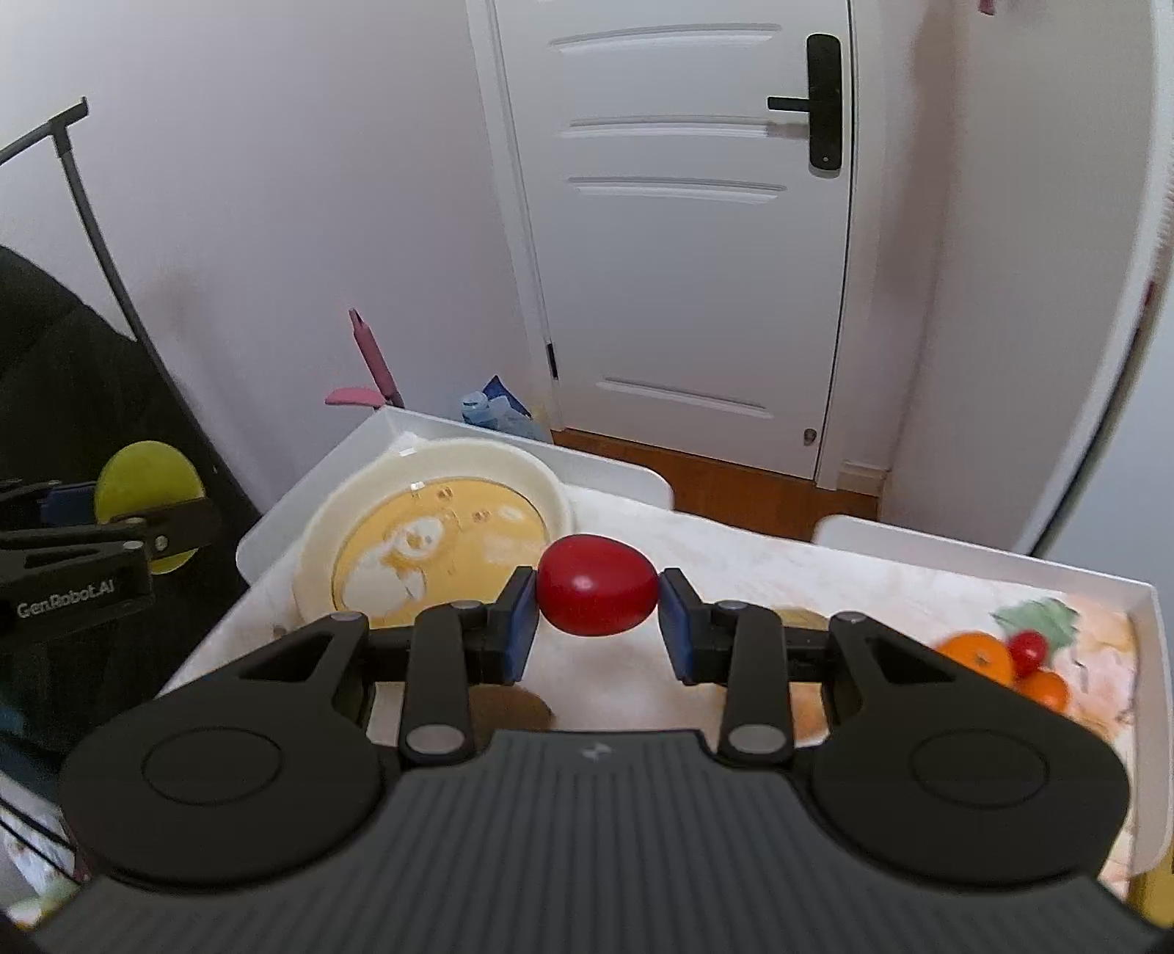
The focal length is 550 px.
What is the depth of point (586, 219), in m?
1.234
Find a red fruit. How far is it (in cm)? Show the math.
Location: (596, 588)
Opposite edges: (597, 536), (597, 635)
Size in pixels = 635 - 536 = 99 px
True size ≈ 2.6 cm
Distance = focal length · true size / size in pixels = 550 · 2.6 / 99 = 14.4 cm
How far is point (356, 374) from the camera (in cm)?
101.9
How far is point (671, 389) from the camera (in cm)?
145.4
